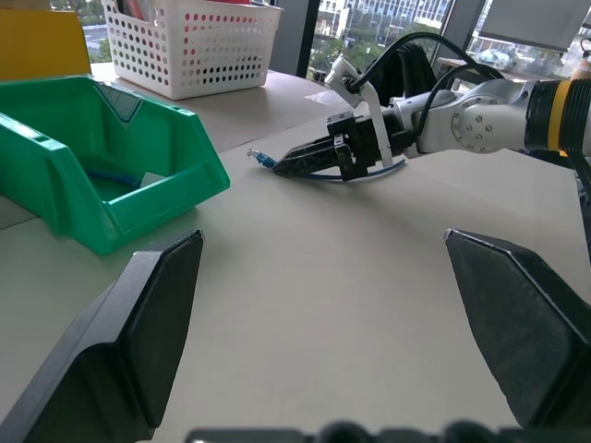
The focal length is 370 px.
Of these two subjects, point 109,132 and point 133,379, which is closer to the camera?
point 133,379

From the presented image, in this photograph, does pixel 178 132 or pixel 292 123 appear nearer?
pixel 178 132

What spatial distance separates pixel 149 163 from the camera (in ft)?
1.09

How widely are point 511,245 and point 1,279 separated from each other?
0.27 meters

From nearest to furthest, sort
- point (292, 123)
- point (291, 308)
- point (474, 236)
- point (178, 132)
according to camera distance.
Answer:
1. point (474, 236)
2. point (291, 308)
3. point (178, 132)
4. point (292, 123)

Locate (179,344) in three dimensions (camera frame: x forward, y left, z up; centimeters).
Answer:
(8.4, 2.7, -2.8)

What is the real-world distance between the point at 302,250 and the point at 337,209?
0.08 m

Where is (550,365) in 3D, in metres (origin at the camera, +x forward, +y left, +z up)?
(0.063, -0.045, -0.025)

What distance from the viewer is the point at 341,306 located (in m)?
0.25

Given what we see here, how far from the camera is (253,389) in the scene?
0.615ft

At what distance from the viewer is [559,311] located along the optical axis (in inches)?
2.50

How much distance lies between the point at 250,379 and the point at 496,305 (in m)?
0.15

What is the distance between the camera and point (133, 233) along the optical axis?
0.808ft

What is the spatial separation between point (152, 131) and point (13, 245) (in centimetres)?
14.0

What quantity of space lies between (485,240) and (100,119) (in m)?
0.36

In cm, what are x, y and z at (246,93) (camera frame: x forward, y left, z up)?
(63.5, 8.7, 22.7)

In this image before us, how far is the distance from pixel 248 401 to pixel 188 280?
11.8cm

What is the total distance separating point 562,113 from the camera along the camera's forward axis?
0.30m

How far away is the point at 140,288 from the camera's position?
2.69 inches

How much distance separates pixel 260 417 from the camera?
17.5 cm

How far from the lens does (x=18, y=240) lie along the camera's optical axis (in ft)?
0.81

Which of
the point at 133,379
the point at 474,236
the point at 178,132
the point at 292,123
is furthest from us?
the point at 292,123
